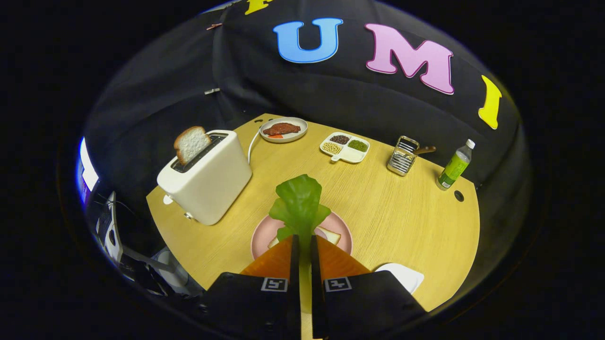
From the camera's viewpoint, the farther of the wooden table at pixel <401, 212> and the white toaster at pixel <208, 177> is the wooden table.
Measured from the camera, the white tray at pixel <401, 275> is 20.8 centimetres away.
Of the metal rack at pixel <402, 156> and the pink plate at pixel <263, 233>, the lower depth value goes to the pink plate.
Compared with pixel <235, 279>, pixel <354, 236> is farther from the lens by 23.7 centimetres.
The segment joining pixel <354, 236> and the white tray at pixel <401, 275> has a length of 15.9 centimetres.
